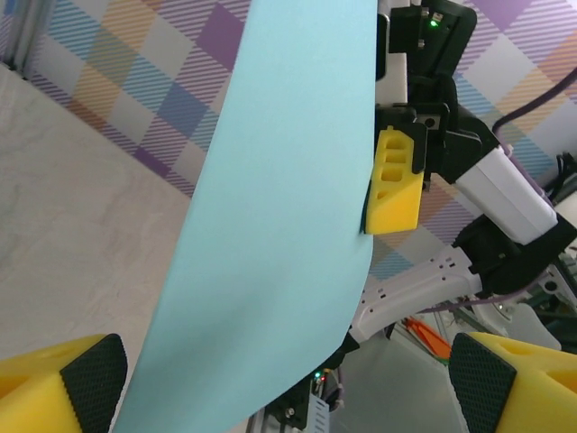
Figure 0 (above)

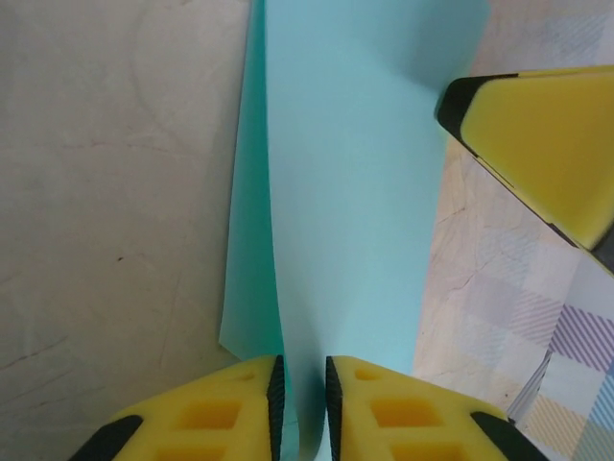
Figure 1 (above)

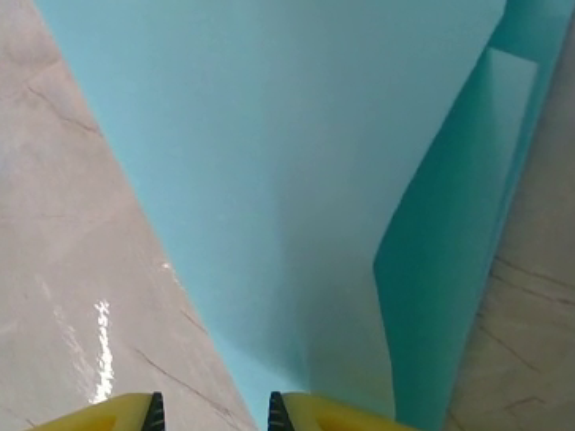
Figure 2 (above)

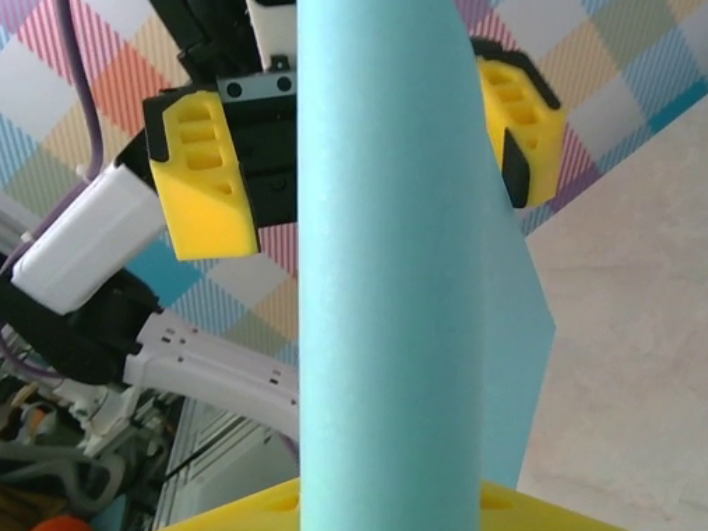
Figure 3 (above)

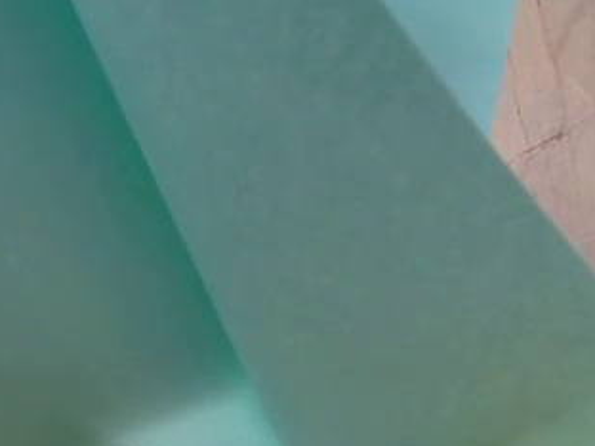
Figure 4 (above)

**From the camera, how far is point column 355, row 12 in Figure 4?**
72mm.

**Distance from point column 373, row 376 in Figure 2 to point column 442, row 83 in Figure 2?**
44mm.

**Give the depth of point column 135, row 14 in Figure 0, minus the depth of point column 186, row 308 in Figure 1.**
611mm.

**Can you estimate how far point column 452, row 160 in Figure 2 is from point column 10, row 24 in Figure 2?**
95mm.

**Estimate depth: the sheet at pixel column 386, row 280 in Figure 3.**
54mm.

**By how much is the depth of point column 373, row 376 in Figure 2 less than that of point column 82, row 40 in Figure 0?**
634mm.

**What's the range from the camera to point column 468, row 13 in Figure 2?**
68mm.

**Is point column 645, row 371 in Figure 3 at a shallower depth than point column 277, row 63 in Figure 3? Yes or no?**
No.

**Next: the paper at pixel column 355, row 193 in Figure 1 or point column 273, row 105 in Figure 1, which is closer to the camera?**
Point column 273, row 105 in Figure 1.

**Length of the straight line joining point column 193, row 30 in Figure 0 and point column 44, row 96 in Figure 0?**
328mm.

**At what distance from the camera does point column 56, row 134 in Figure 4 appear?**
65mm.

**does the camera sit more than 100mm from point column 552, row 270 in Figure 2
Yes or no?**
No.

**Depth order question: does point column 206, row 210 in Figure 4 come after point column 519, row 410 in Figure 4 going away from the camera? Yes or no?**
No.

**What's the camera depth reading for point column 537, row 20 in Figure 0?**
620mm.

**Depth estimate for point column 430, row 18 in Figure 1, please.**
111mm.

